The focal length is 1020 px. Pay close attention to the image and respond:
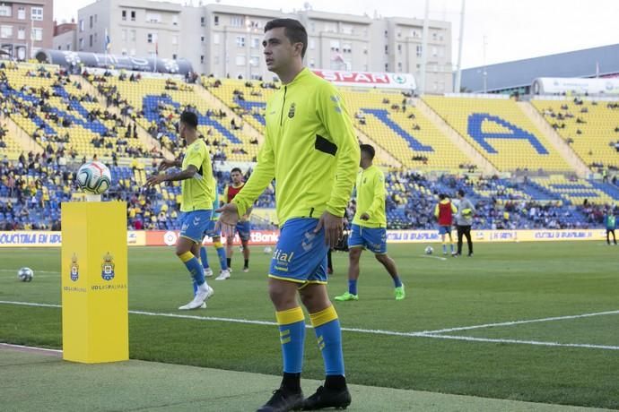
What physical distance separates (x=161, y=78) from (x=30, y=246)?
970 inches

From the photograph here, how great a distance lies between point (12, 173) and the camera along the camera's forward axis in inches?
1775

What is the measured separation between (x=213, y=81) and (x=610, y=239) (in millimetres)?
26824

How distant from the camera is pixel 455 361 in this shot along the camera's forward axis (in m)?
8.28

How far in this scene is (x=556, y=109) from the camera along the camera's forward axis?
76.2 meters

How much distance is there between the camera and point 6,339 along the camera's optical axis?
9.99 meters

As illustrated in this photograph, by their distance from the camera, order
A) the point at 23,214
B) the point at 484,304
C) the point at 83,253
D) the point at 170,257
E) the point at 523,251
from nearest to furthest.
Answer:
1. the point at 83,253
2. the point at 484,304
3. the point at 170,257
4. the point at 523,251
5. the point at 23,214

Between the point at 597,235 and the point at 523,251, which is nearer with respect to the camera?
the point at 523,251

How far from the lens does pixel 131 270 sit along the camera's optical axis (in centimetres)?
2328

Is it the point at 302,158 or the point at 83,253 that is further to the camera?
the point at 83,253

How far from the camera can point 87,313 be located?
8.30 meters

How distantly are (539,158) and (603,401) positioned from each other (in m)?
63.5

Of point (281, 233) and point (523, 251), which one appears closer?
point (281, 233)

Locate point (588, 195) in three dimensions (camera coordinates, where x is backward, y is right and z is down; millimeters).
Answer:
(-63906, 17590, -649)

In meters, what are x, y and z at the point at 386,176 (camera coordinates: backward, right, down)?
(-57.56, 4.35, -1.65)

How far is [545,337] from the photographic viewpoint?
997 centimetres

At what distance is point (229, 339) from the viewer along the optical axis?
32.6 feet

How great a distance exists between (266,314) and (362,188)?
2.86 m

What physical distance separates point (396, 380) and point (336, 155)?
1.90 metres

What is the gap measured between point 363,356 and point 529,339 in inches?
79.6

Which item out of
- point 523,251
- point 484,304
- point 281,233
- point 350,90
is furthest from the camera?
point 350,90

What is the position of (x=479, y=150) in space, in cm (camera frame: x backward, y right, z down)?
(-6688, 1120, -363)

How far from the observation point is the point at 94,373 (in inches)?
305
